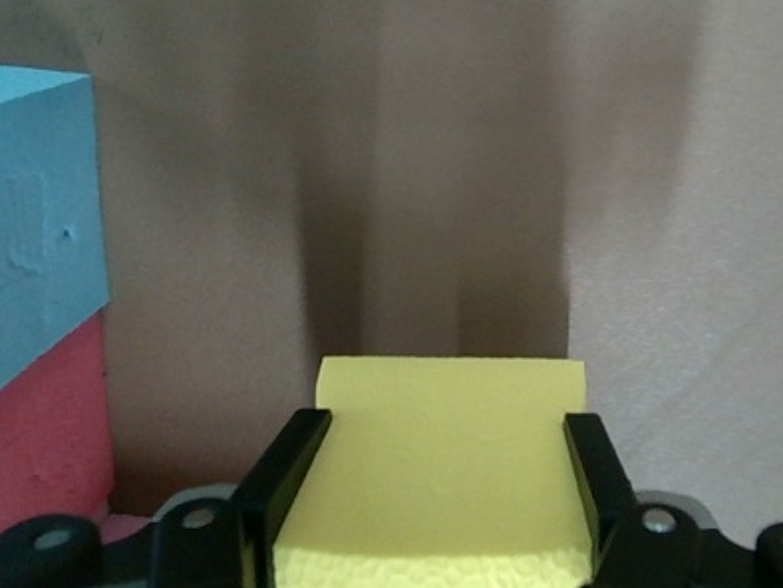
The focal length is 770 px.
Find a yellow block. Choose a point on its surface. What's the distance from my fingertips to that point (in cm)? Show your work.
Where the fingertips would meet: at (446, 478), depth ≈ 16.4 cm
Yellow block: at (434, 535), depth ≈ 12.8 cm
Ahead = object depth − fingertip depth = 12.8 − 16.4 = -3.6 cm
Right of the fingertips ≈ 0.0 cm
Down from the fingertips ≈ -0.4 cm
Straight-line distance = √(ahead² + right² + down²) = √((-3.6)² + 0.0² + (-0.4)²) = 3.6 cm
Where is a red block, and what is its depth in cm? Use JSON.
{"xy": [32, 455], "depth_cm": 18.0}
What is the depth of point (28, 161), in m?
0.17
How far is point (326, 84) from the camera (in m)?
0.18
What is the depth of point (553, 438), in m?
0.15
